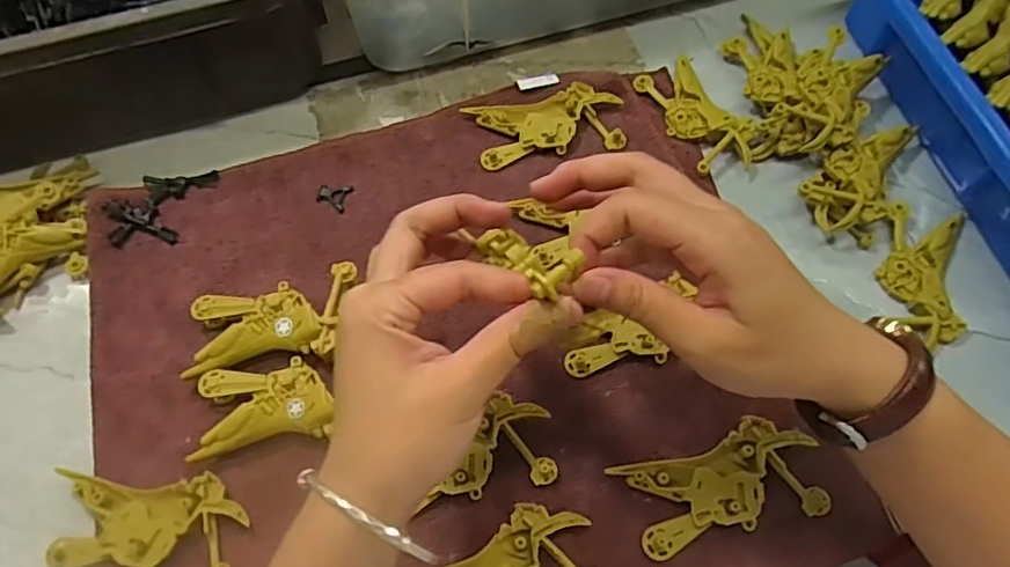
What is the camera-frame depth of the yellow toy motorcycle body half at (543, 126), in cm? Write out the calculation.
Edge pixels: (478, 125), (623, 100)
Actual size parallel to the image plane ≈ 10.1 cm
Size in pixels = √((623 - 478)² + (125 - 100)²) = 147 px
Focal length ≈ 640 px
Distance = focal length · actual size / size in pixels = 640 · 10.1 / 147 = 44.0 cm
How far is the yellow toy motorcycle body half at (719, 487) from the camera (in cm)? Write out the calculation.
Edge pixels: (640, 545), (827, 491)
Actual size parallel to the image plane ≈ 10.0 cm
Size in pixels = √((827 - 640)² + (545 - 491)²) = 195 px
Distance = focal length · actual size / size in pixels = 640 · 10.0 / 195 = 32.8 cm
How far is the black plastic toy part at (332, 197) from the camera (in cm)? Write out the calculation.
Edge pixels: (317, 191), (353, 191)
Actual size parallel to the image plane ≈ 2.4 cm
Size in pixels = 353 - 317 = 36 px
Distance = focal length · actual size / size in pixels = 640 · 2.4 / 36 = 42.7 cm
